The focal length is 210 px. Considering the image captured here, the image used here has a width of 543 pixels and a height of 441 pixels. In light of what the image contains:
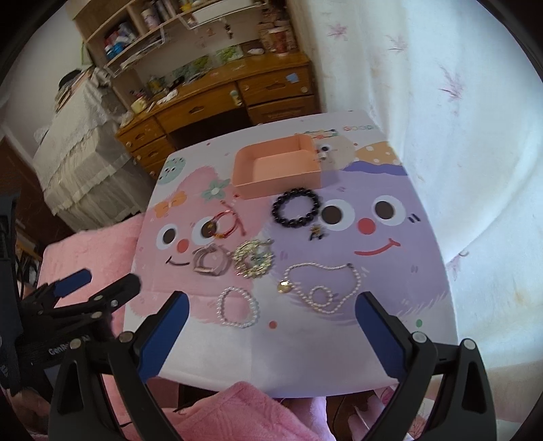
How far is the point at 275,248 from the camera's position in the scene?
359 millimetres

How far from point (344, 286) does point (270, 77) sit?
0.90 m

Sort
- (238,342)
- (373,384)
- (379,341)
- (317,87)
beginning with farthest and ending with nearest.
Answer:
1. (317,87)
2. (238,342)
3. (373,384)
4. (379,341)

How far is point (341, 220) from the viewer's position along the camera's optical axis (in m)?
0.35

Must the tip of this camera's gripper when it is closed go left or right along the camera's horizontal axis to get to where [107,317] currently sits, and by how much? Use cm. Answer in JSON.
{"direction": "left", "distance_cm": 9.7}

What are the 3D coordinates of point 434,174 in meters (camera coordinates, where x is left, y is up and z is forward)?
(-0.264, 0.096, 0.251)

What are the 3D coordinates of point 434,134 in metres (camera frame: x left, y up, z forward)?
(-0.243, 0.148, 0.213)

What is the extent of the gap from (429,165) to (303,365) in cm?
37.4

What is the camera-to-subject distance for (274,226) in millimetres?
381

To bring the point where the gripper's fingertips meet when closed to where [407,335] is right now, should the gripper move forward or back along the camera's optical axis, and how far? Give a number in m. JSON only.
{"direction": "back", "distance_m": 0.062}

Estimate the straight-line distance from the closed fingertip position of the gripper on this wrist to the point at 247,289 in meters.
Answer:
0.22

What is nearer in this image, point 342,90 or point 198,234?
point 198,234

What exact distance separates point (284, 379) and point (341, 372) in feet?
0.28

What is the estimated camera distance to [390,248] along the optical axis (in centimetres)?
30.4

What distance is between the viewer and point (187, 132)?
113.3 cm

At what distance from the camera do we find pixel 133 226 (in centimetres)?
69.8

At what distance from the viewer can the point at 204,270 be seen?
36.4cm

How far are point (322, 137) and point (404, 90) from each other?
9.69 inches

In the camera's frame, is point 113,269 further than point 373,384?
Yes

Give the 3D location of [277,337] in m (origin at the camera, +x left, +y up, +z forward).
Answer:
(-0.007, -0.157, 0.287)

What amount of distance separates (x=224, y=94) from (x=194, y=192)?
64.6 centimetres

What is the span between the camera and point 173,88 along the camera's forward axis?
0.96m

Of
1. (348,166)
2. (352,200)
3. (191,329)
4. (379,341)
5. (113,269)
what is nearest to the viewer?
(379,341)

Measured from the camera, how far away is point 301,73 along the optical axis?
71.7 cm

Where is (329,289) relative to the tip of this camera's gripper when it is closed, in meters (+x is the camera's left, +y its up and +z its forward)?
(-0.086, -0.049, 0.173)

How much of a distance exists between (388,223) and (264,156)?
31.7cm

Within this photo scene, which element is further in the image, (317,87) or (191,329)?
(317,87)
